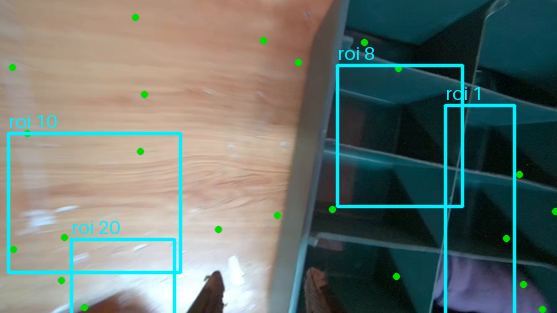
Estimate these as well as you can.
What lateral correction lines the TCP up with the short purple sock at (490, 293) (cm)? Right 18.5 cm.
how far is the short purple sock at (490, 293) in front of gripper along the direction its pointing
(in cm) 4.3 cm.
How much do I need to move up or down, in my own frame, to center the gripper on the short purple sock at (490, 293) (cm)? Down 7.9 cm.
